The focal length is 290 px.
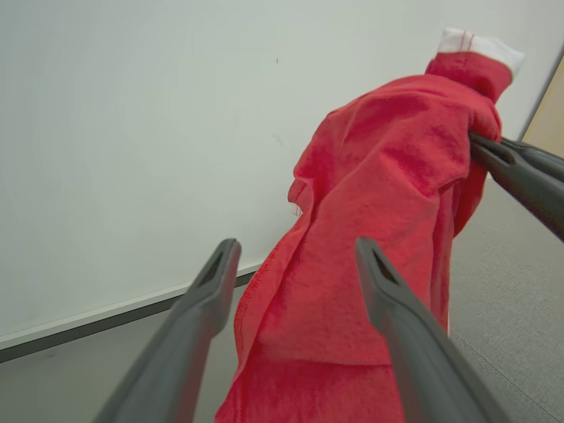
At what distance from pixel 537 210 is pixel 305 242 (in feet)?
0.410

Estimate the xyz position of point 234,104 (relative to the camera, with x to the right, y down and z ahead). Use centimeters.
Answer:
(-9.8, -22.0, 60.1)

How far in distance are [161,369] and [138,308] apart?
75.1cm

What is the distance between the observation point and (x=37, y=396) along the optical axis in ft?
1.793

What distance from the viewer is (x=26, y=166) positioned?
0.467 m

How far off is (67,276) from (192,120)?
409 mm

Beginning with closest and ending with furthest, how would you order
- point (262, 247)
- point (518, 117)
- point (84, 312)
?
point (84, 312)
point (262, 247)
point (518, 117)

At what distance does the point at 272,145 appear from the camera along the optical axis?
695mm

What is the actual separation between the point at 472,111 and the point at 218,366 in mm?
657

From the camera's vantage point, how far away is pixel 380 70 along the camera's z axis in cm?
75.9

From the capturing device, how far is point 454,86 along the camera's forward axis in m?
0.155

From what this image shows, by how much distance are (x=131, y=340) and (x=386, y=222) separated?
0.747m

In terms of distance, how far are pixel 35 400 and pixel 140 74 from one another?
660 millimetres

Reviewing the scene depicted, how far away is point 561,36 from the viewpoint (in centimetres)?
111.5

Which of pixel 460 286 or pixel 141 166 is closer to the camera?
pixel 460 286

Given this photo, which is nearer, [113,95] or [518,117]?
[113,95]

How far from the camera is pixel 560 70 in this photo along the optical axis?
107.9cm

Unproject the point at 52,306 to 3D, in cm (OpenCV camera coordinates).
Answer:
(-48.3, 20.0, 59.2)

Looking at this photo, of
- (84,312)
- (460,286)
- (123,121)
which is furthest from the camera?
(84,312)

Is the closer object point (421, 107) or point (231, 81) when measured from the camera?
point (421, 107)

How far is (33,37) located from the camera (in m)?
0.405

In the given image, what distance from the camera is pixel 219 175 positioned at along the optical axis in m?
0.659

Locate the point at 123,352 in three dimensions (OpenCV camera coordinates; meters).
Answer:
(-0.370, 0.328, 0.653)
